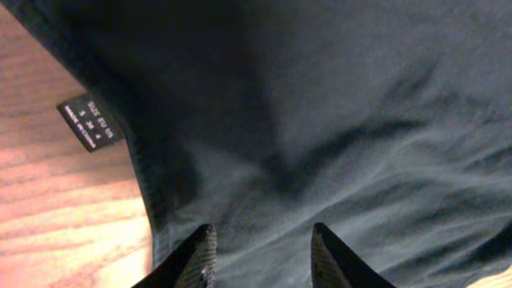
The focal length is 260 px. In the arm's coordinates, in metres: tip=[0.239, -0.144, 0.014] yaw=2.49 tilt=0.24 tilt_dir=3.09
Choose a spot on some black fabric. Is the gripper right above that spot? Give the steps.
Black fabric: pixel (310, 112)
Spot straight below the gripper: (245, 201)
Error right in the image ≈ 0.028 m
Error up in the image ≈ 0.040 m
Image right, in the arm's axes = (cos(yaw), sin(yaw)) = (cos(2.49), sin(2.49)) = (-0.795, 0.606)
Image up, in the arm's axes = (-sin(yaw), cos(yaw)) = (-0.606, -0.795)
Move = error right × image right + error up × image up = 0.028 × (-0.795, 0.606) + 0.040 × (-0.606, -0.795) = (-0.046, -0.015) m
New position = tip + move = (0.239, -0.144) + (-0.046, -0.015) = (0.193, -0.159) m
Distance to move = √((-0.046)² + (-0.015)²) = 0.048 m
Lined up (within 0.02 m)? 0.048 ≥ 0.02, so no
